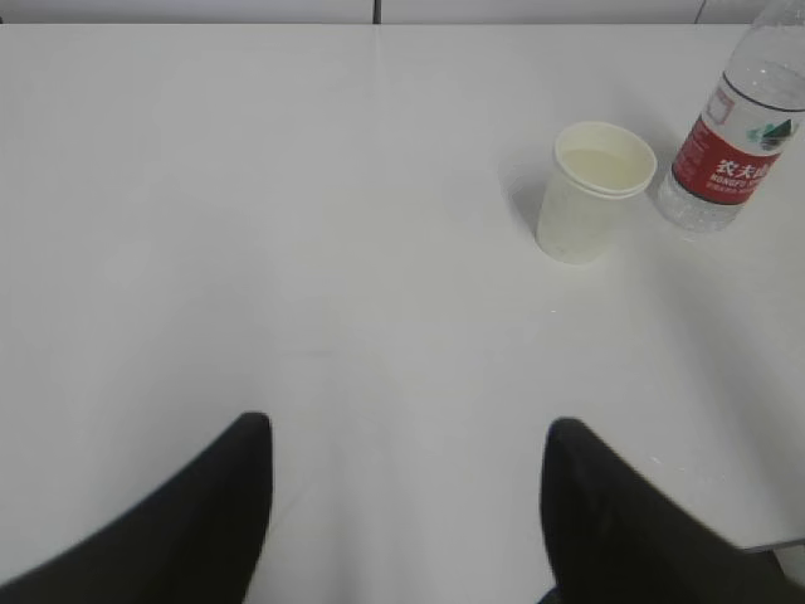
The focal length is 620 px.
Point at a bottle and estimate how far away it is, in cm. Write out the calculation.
Position in the image: (735, 145)
Opposite edges: (709, 98), (787, 142)
Size in the image = sqrt((787 - 709)**2 + (142 - 98)**2) = 90 px
Physical size ~ 5.9 cm
Depth = focal length * physical size / size in the image = 620 * 5.9 / 90 = 40.6 cm
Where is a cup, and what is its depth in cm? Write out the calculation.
Position in the image: (591, 193)
Opposite edges: (578, 263), (612, 125)
Size in the image = sqrt((612 - 578)**2 + (263 - 125)**2) = 142 px
Physical size ~ 9.9 cm
Depth = focal length * physical size / size in the image = 620 * 9.9 / 142 = 43.2 cm
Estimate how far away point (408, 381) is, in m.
0.387
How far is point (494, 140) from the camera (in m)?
0.552
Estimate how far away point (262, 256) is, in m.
0.446
